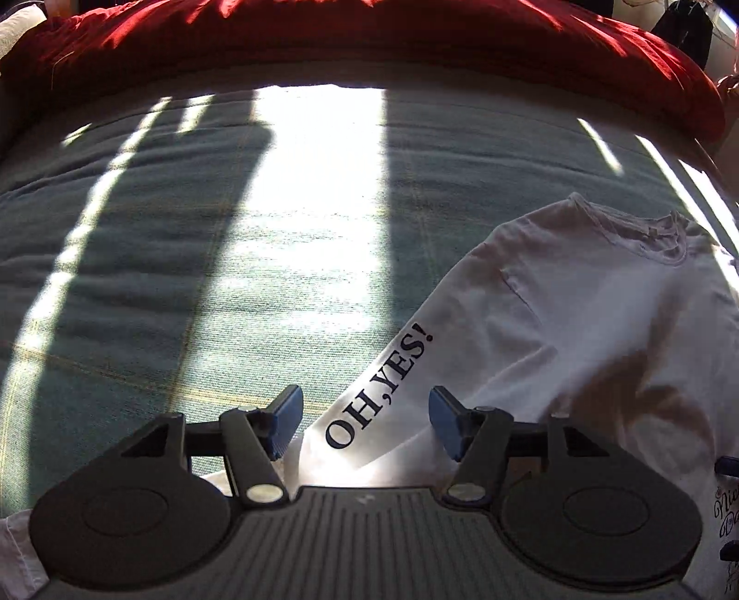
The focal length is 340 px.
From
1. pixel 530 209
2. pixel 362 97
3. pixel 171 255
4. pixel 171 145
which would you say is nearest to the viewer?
pixel 171 255

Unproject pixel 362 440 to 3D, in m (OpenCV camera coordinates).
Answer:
(-0.002, 0.065, 0.165)

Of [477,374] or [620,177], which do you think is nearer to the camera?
[477,374]

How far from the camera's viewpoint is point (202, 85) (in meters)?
0.38

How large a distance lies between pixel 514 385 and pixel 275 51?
545 millimetres

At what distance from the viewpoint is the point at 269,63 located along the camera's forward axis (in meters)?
0.41

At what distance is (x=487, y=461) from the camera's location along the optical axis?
72mm

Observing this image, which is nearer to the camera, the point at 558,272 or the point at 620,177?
the point at 558,272

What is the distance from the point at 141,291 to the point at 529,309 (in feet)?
0.89

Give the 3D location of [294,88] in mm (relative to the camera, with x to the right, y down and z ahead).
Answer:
(-91, -283, 364)

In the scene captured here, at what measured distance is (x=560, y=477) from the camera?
0.06m

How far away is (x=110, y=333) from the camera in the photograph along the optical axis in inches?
7.48

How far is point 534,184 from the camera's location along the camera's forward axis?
11.40 inches

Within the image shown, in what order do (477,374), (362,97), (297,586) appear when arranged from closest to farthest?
(297,586) → (477,374) → (362,97)

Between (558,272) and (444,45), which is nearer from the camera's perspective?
(558,272)

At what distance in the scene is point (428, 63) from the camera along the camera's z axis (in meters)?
0.42

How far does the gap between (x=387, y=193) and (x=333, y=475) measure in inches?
8.40

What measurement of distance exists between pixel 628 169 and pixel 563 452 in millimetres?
464

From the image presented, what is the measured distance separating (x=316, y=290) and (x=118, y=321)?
0.14 m

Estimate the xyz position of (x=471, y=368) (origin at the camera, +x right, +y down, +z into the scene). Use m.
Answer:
(0.060, 0.032, 0.187)

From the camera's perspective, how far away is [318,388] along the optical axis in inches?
7.22

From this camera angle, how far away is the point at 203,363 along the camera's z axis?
0.613 feet

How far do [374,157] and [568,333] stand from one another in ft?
0.73
